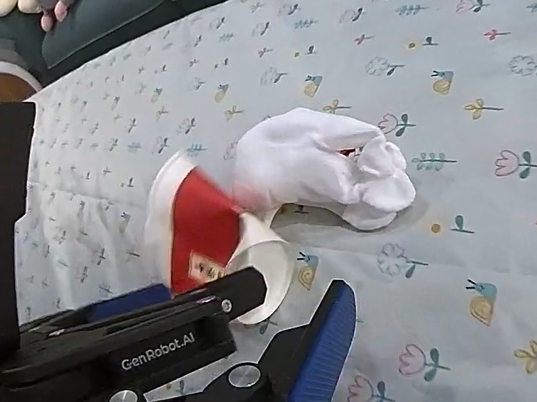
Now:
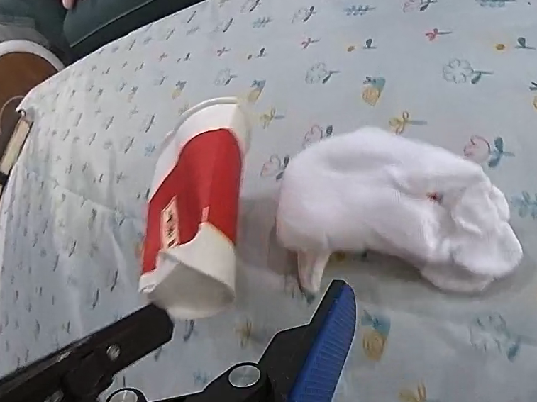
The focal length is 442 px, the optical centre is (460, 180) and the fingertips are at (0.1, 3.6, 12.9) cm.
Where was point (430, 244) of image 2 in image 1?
[344, 190]
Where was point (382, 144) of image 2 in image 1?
[308, 118]
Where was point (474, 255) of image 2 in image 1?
[377, 194]
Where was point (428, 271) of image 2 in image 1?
[347, 215]
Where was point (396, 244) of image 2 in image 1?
[319, 192]
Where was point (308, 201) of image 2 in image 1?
[254, 166]
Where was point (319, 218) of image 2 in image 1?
[263, 179]
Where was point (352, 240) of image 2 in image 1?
[288, 194]
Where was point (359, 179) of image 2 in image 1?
[291, 145]
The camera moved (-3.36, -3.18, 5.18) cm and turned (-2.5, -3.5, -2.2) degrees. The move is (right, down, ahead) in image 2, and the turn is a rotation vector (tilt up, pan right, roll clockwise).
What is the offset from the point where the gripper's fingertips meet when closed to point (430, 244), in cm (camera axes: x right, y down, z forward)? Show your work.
Same point in image 1: (344, 190)
Lens distortion: small
Without the rotation = (344, 190) rotated by (2.5, 3.5, 2.2) degrees = (372, 167)
Parallax in y = 167 − 244 = -77 px
Pixels from centre = 167 − 180 = -13 px
Depth = (focal length × move down − pixels from centre × move ahead) ÷ parallax = (442 × (-3.18) − (-13) × 5.18) ÷ (-77) = (-1405.56 − (-67.34)) ÷ (-77) = -1338.22 ÷ (-77) = 17.4 cm
Right of the camera = (x − centre x) × depth ÷ focal length = (430 − 460) × 17.4 ÷ 442 = -1.2 cm
Down from the camera = (y − centre y) × depth ÷ focal length = (244 − 180) × 17.4 ÷ 442 = 2.5 cm
Offset = (right, down, depth) − fingertips = (-1.2, 2.5, 17.4) − (0.1, 3.6, 12.9) = (-1.3, -1.1, 4.5) cm
Between the fingers? no
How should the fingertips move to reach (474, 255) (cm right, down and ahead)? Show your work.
Same point in image 1: (377, 194)
Lens distortion: small
Without the rotation = (377, 194) rotated by (2.5, 3.5, 2.2) degrees = (405, 172)
Parallax in y = 172 − 255 = -83 px
Pixels from centre = 172 − 180 = -8 px
Depth = (focal length × move down − pixels from centre × move ahead) ÷ parallax = (442 × (-3.18) − (-8) × 5.18) ÷ (-83) = (-1405.56 − (-41.44)) ÷ (-83) = -1364.12 ÷ (-83) = 16.4 cm
Right of the camera = (x − centre x) × depth ÷ focal length = (474 − 460) × 16.4 ÷ 442 = 0.5 cm
Down from the camera = (y − centre y) × depth ÷ focal length = (255 − 180) × 16.4 ÷ 442 = 2.8 cm
Offset = (right, down, depth) − fingertips = (0.5, 2.8, 16.4) − (0.1, 3.6, 12.9) = (0.4, -0.8, 3.5) cm
Between the fingers? no
